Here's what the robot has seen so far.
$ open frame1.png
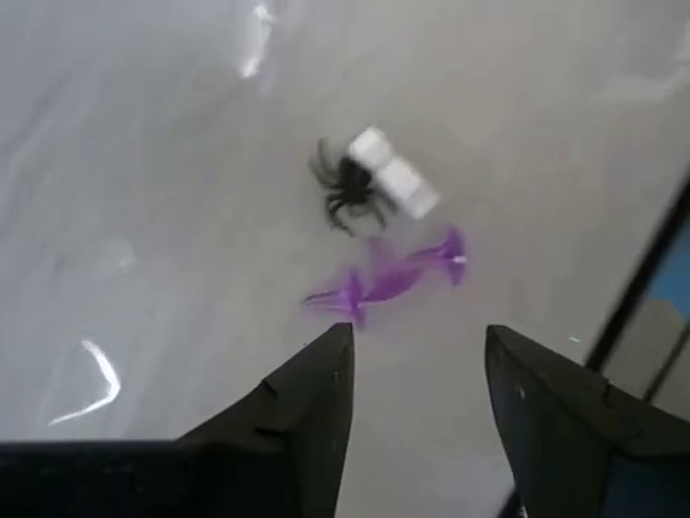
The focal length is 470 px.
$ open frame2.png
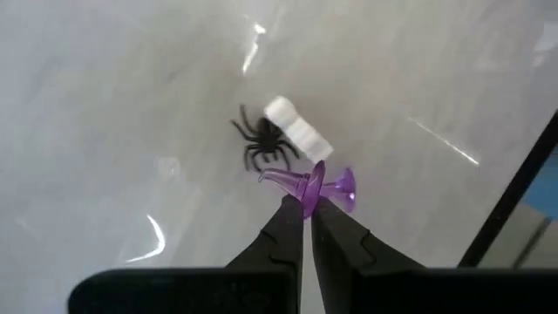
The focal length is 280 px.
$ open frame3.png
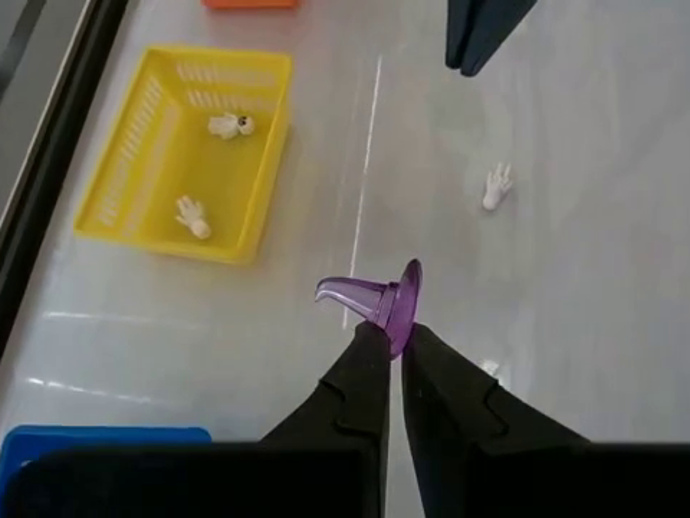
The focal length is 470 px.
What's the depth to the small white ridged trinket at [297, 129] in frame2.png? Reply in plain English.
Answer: Around 12.5 cm.
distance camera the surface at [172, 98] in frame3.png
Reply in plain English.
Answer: 36.3 cm, roughly.
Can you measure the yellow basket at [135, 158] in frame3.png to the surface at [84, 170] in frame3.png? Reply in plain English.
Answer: Roughly 7.4 cm in a straight line.
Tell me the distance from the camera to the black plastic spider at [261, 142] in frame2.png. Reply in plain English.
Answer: That's 13.2 cm.
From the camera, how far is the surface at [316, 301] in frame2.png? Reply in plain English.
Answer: Maybe 17.3 cm.
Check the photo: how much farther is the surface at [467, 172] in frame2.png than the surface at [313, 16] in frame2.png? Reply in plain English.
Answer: Roughly 5.4 cm.
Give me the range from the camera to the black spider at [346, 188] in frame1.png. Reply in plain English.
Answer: Approximately 16.0 cm.
